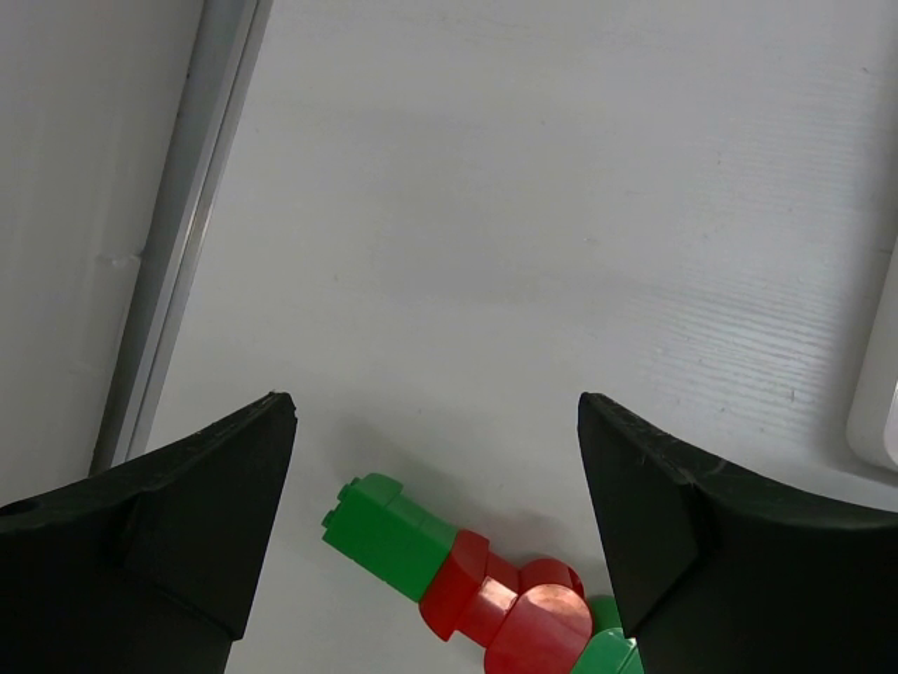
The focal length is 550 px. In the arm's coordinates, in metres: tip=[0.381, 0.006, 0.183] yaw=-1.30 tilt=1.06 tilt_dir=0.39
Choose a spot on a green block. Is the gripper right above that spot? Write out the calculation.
Green block: at (382, 530)
Going straight down, the gripper lands at: (507, 417)
Offset right in the picture ≈ -0.058 m
Offset up in the picture ≈ -0.056 m
Picture right, in the arm's axes = (cos(yaw), sin(yaw)) = (cos(-1.30), sin(-1.30)) = (0.267, -0.964)
Picture up, in the arm's axes = (-sin(yaw), cos(yaw)) = (0.964, 0.267)
Move = offset right × picture right + offset up × picture up = -0.058 × (0.267, -0.964) + (-0.056) × (0.964, 0.267) = (-0.069, 0.041) m
Goal = tip + move = (0.381, 0.006) + (-0.069, 0.041) = (0.312, 0.047) m
Distance to move = √((-0.069)² + 0.041²) = 0.080 m
Lined up (within 0.02 m)? 0.080 ≥ 0.02, so no
